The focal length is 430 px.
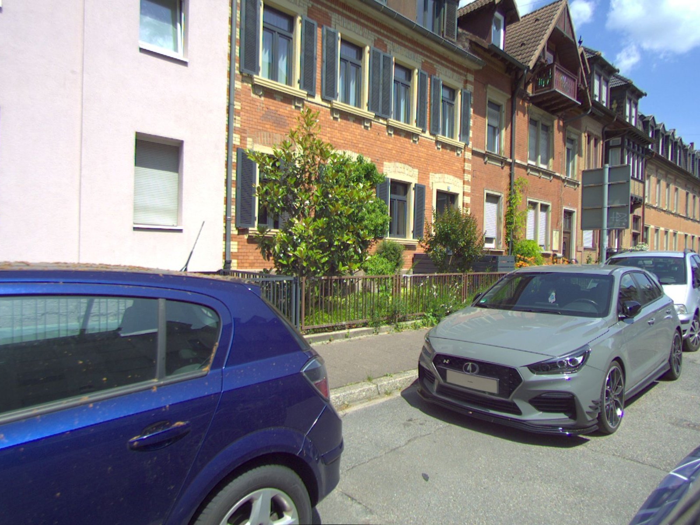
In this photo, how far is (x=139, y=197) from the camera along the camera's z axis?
7982 millimetres

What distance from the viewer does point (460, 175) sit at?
47.6ft

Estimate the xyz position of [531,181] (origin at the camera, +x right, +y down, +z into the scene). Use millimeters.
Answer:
(7157, -3080, 17438)

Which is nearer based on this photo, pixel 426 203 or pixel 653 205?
pixel 426 203

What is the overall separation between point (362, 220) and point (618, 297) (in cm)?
524

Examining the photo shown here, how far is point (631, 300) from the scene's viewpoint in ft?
16.8

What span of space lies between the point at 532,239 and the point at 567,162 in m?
5.29

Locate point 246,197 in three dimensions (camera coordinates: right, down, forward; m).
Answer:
(-2.22, -1.32, 9.14)

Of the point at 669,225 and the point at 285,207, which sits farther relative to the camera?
the point at 669,225

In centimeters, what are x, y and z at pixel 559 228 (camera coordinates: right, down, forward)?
(909, -144, 1920)

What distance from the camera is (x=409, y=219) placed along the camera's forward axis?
13.0 meters

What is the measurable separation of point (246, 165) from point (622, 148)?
21.4m

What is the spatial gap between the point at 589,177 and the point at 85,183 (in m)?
15.3

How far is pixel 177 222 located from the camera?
27.6 feet

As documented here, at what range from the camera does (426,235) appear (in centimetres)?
1104

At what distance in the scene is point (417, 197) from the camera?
42.6ft

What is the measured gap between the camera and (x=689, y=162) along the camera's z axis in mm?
34863

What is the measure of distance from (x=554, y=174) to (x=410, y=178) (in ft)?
30.6

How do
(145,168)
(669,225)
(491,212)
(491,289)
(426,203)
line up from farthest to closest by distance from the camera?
(669,225), (491,212), (426,203), (145,168), (491,289)

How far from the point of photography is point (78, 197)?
281 inches

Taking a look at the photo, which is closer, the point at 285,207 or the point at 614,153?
the point at 285,207

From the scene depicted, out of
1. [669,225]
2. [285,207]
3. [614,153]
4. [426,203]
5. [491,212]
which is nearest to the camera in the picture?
[285,207]

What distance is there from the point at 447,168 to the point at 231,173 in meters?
7.70
